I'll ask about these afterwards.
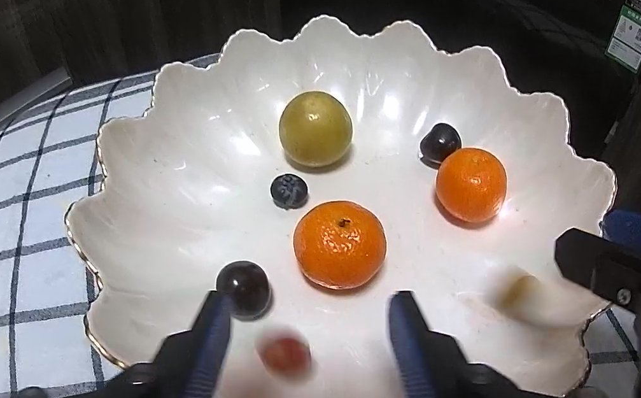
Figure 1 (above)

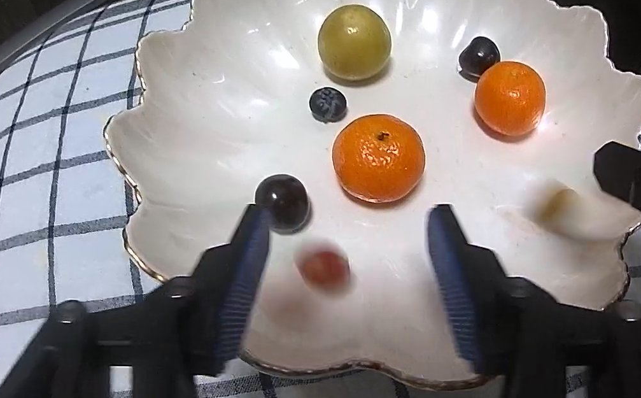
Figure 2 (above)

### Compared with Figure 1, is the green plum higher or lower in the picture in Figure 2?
higher

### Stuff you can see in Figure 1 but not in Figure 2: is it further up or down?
up

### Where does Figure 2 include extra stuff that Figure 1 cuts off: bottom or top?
bottom

